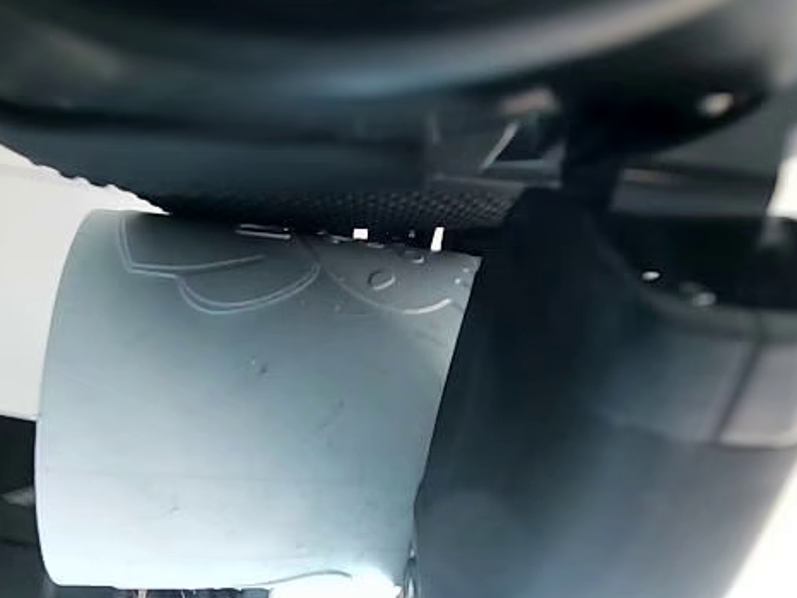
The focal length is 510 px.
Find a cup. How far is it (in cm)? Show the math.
Pixel: (240, 409)
Edges: (225, 586), (271, 239)
Size in pixels = √((271 - 225)² + (586 - 239)²) = 350 px
True size ≈ 5.8 cm
Depth = focal length × true size / size in pixels = 510 × 5.8 / 350 = 8.5 cm
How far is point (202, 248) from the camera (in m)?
0.085
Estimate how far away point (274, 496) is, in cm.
7.7
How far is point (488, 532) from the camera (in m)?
0.061
